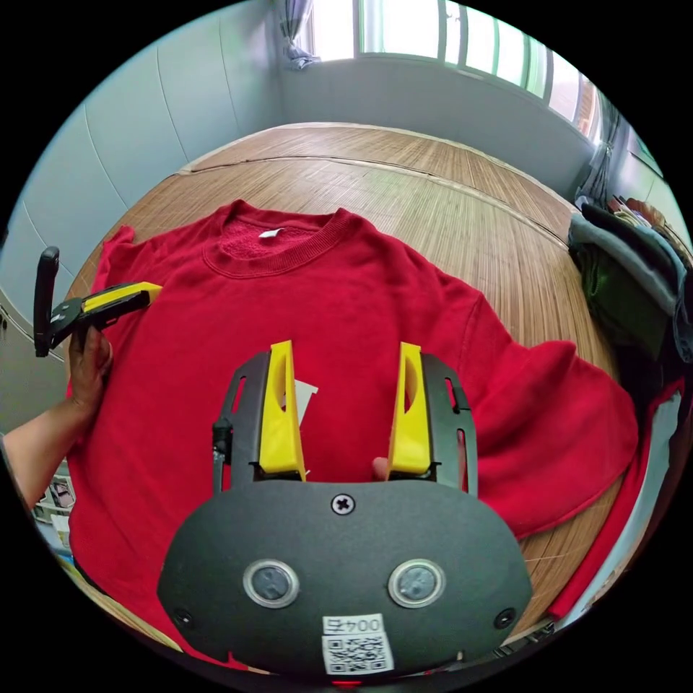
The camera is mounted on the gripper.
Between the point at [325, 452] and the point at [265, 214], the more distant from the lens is the point at [265, 214].
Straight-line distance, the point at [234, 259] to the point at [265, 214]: 9.2 cm.
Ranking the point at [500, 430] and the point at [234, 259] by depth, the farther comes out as the point at [234, 259].
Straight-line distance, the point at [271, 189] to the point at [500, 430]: 46.2 cm.
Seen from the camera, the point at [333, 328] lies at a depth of 16.6 cm.
